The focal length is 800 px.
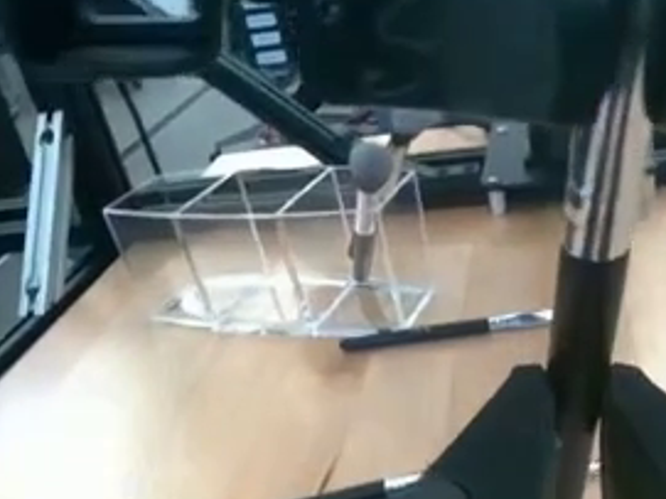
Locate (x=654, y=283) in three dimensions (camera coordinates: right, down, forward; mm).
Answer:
(186, 19, 438)

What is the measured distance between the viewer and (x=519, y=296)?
46.3 cm

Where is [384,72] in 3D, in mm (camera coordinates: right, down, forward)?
(8, -25, 116)

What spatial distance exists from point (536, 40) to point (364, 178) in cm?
33.4

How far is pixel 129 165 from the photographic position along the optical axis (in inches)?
26.19

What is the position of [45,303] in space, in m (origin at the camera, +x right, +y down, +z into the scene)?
(-0.190, 0.038, 0.589)

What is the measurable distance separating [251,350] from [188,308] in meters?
0.084

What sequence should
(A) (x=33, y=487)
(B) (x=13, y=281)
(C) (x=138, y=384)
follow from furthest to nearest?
(B) (x=13, y=281) → (C) (x=138, y=384) → (A) (x=33, y=487)

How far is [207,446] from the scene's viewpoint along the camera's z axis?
1.336 feet

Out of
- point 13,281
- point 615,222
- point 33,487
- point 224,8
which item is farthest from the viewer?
point 13,281

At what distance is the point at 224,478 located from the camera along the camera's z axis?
1.252 ft

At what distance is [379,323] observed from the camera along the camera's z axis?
1.546 feet

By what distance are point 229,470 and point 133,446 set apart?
63 mm

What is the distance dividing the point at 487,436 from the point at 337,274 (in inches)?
17.27

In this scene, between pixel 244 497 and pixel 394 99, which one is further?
pixel 244 497

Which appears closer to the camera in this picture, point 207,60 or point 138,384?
point 207,60

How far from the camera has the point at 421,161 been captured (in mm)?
644

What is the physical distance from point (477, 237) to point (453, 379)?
6.55 inches

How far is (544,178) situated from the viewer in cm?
56.3

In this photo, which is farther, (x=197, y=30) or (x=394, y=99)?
(x=197, y=30)

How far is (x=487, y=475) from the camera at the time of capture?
0.237 feet

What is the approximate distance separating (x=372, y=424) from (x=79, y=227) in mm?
349

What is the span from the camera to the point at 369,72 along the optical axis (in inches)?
4.68
